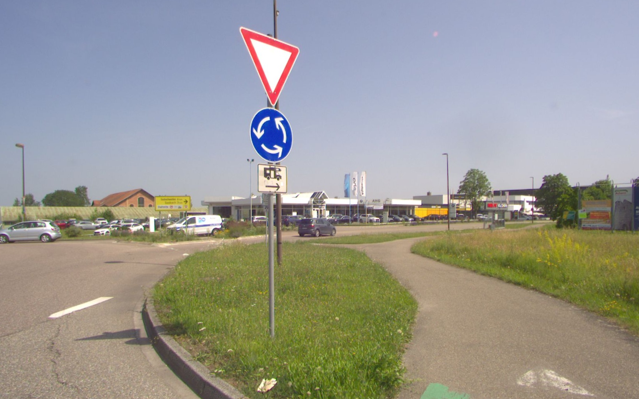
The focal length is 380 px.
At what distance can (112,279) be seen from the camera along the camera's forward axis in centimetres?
926

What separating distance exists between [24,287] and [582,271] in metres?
11.9

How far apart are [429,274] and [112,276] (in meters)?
8.40

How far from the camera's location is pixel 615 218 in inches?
1359

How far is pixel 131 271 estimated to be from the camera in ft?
35.1

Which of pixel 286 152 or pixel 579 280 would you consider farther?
pixel 579 280

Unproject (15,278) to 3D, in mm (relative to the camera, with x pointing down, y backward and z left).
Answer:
(1840, -9087, 7409)

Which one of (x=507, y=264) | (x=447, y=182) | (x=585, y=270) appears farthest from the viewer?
(x=447, y=182)

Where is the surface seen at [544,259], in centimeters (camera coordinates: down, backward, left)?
(159, -1066, -619)

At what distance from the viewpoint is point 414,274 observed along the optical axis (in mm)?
10800

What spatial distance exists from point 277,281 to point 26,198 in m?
33.4

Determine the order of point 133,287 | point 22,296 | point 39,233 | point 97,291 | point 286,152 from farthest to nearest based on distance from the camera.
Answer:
point 39,233 → point 133,287 → point 97,291 → point 22,296 → point 286,152

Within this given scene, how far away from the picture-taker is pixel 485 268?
35.7ft

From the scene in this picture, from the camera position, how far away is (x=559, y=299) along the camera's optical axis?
7.31 m

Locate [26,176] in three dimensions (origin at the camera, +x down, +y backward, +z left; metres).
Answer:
(-2.00, -33.58, 26.05)

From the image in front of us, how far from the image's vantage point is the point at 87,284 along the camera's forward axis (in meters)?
8.56

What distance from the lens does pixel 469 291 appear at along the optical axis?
816cm

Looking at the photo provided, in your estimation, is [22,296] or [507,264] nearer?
[22,296]

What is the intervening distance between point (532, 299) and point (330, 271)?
472 cm

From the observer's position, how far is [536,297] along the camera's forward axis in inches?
298

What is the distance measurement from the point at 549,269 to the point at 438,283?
8.30ft

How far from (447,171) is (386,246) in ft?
75.9

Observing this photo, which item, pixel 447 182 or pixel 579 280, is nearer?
pixel 579 280
